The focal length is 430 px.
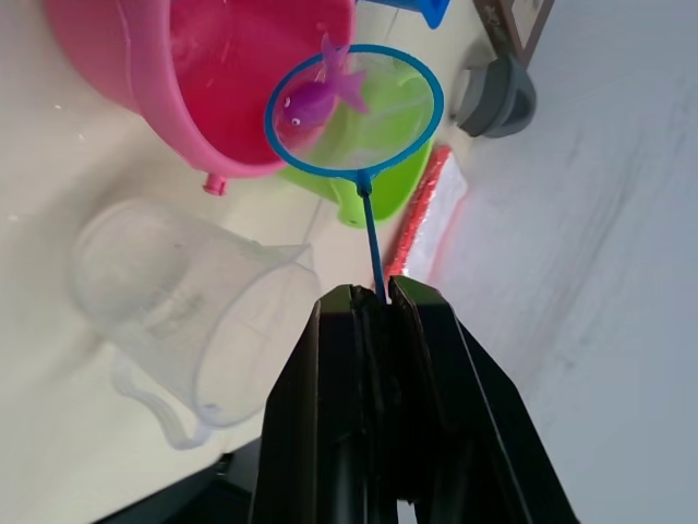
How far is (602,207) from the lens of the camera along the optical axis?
2.185 feet

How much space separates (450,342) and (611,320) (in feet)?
2.260

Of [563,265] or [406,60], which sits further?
[563,265]

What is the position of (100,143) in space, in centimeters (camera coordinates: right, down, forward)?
(-13.0, -6.0, 22.0)

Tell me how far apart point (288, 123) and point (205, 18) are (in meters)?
0.084

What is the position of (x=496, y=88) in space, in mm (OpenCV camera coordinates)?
(198, -229, 572)

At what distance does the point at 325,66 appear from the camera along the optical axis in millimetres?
185

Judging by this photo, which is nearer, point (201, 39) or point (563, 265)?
point (201, 39)

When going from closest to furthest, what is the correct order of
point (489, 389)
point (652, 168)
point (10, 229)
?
point (489, 389) → point (10, 229) → point (652, 168)

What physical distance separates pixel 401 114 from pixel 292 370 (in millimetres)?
134

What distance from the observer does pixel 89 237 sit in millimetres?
232

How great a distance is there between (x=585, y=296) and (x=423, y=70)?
0.603 meters

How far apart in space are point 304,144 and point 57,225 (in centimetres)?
14.1

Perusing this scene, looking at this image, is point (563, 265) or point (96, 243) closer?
point (96, 243)

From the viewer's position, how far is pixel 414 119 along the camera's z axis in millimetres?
171

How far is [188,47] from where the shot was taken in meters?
0.215

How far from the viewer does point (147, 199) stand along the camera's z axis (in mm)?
252

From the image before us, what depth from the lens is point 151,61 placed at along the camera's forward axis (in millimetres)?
139

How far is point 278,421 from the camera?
61 millimetres

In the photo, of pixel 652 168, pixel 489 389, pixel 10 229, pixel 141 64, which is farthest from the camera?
pixel 652 168

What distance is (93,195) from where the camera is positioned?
22.8 cm

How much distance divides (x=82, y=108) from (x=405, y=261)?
45.3cm

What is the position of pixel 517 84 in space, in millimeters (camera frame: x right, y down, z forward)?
(224, -232, 566)
